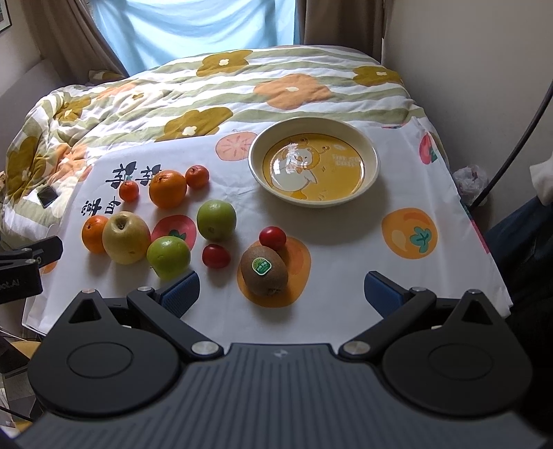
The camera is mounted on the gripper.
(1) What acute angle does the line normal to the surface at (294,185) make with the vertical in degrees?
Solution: 1°
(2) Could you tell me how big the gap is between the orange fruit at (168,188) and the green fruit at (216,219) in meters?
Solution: 0.061 m
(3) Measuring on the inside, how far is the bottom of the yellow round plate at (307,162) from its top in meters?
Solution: 0.029 m
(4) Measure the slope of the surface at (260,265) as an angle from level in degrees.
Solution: 6°
